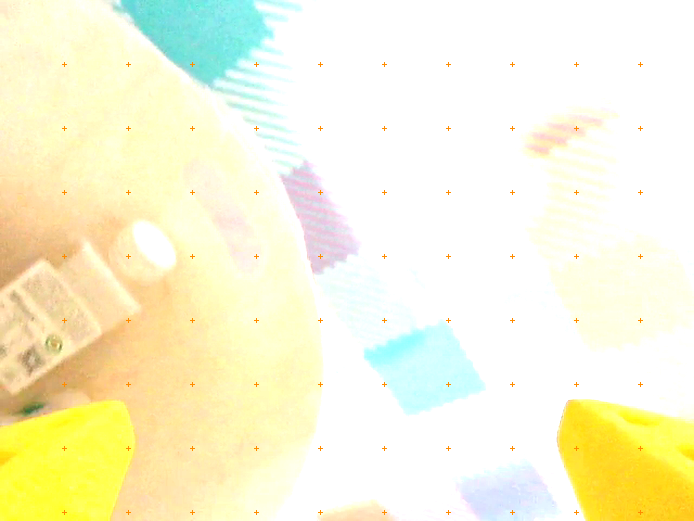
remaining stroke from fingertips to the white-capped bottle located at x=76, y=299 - 0.173m
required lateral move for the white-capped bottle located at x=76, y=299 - left
